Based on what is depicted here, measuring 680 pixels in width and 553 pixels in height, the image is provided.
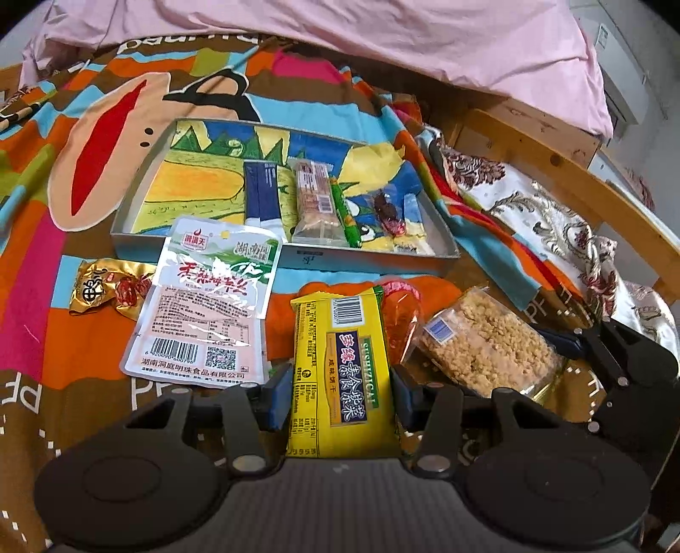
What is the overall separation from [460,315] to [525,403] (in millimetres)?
156

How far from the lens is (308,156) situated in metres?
0.44

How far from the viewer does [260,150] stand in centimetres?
41.2

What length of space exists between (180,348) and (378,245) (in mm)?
243

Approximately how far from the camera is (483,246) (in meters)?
0.38

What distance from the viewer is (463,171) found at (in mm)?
538

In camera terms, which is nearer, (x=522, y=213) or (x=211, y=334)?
(x=211, y=334)

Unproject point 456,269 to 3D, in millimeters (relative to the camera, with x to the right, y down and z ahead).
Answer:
(138, -30, 357)

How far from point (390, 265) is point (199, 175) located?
0.855 feet

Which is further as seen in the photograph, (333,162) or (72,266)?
(333,162)

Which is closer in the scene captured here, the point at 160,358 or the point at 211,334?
the point at 160,358

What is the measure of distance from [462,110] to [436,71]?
0.16 metres

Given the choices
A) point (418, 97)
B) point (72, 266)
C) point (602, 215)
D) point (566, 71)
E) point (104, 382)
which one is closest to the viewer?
point (104, 382)

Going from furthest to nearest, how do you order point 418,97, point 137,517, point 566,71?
point 418,97 > point 566,71 > point 137,517

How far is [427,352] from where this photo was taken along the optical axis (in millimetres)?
225

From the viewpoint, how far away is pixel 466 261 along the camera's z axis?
377 millimetres

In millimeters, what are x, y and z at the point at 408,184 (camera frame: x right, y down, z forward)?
(99, -160, 434)

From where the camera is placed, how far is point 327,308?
0.17 metres

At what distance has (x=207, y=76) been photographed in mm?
403

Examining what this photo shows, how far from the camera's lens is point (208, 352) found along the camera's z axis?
20.3cm

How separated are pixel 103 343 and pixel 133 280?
6.5cm

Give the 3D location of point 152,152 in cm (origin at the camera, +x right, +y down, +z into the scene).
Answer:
(-23.0, -17.4, 30.6)

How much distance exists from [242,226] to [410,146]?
0.35m
